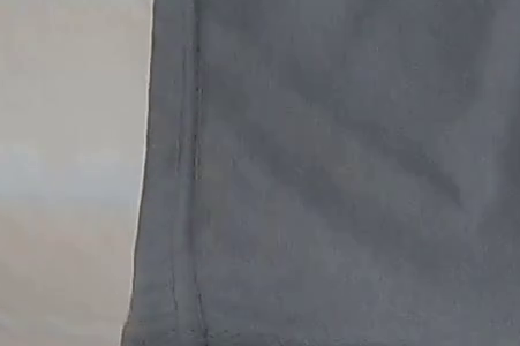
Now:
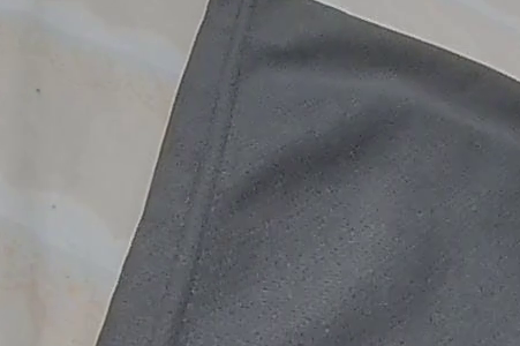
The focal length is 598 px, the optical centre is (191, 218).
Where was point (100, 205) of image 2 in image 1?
out of view
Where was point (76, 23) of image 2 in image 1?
out of view
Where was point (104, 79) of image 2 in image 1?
out of view
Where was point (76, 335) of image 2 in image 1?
out of view
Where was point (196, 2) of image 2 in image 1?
out of view
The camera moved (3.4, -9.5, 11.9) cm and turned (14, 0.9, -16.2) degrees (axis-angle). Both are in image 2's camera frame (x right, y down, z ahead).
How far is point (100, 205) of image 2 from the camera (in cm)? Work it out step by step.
In image 1: out of view, so can't triangulate
Depth by eye: about 15.1 cm
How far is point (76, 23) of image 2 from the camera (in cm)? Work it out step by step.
In image 1: out of view, so can't triangulate
Depth by eye: about 19.2 cm
